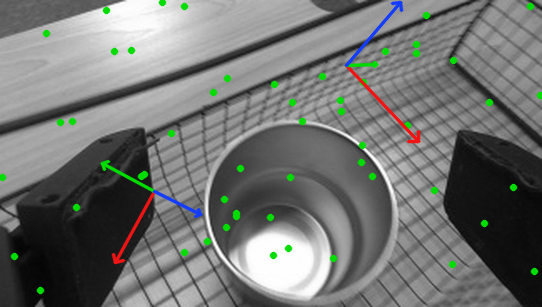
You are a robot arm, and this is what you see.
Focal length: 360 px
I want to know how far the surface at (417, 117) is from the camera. 284 mm
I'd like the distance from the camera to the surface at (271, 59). 304 mm
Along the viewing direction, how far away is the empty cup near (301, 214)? 211 mm
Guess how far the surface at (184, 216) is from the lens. 226 mm
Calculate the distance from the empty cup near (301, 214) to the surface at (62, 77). 209 mm
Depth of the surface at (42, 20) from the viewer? 1200 mm
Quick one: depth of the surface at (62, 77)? 275 mm
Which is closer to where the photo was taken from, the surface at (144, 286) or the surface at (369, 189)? The surface at (369, 189)
